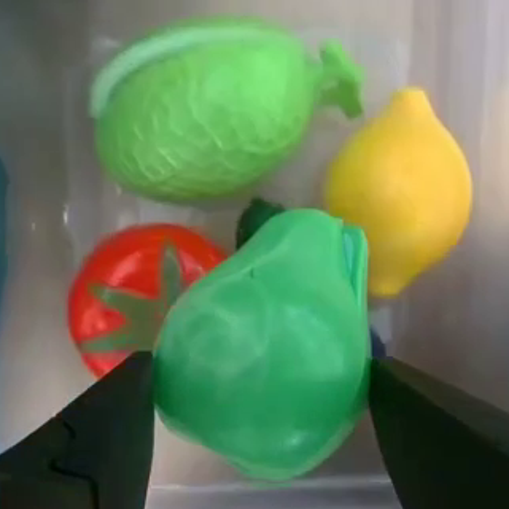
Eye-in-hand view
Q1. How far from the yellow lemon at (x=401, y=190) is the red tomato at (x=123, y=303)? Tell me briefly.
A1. 0.085m

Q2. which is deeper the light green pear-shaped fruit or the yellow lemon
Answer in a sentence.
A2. The yellow lemon sits farther back.

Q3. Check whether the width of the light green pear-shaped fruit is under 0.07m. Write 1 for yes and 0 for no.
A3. 1

